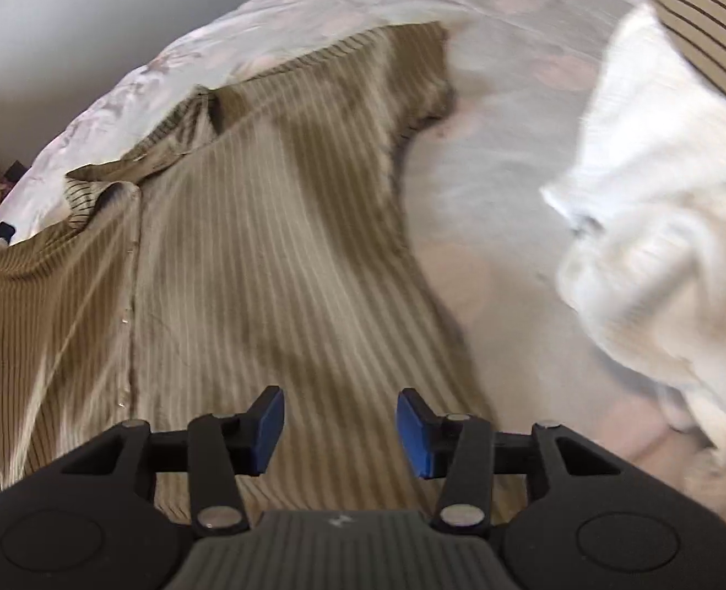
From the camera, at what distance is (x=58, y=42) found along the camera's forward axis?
1.221 meters

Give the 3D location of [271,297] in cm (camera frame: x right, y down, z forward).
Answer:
(-7.8, 0.2, 34.4)

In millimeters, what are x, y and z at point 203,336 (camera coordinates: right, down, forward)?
(-144, 38, 352)

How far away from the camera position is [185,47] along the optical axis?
85.0 centimetres

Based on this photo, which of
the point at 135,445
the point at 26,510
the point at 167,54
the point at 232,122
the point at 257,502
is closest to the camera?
the point at 26,510

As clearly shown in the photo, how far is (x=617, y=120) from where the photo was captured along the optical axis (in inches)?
8.09

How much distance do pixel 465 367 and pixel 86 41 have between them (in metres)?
2.067

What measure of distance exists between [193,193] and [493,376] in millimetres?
405

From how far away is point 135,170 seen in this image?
56.3 centimetres

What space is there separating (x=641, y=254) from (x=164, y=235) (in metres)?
0.473

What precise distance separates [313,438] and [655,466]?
230 mm

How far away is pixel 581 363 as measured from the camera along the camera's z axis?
23.4 cm

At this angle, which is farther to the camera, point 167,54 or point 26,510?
point 167,54

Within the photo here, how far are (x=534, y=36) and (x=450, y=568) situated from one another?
0.546 meters

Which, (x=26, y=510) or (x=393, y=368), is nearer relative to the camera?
(x=26, y=510)

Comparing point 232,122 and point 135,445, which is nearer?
point 135,445

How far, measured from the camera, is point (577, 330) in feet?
0.800

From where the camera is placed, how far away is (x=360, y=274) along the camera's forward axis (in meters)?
0.323

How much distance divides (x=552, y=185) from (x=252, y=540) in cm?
32.0

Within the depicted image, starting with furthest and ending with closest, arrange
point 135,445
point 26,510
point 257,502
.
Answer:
point 257,502 > point 135,445 > point 26,510

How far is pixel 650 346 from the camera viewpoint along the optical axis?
0.179 meters

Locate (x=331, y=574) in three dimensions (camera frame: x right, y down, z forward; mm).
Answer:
(-4, 36, 44)

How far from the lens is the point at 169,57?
863 mm
